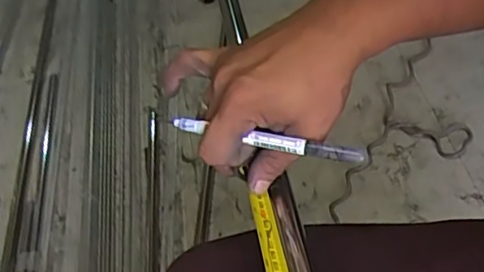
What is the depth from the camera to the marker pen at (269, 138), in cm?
41.9
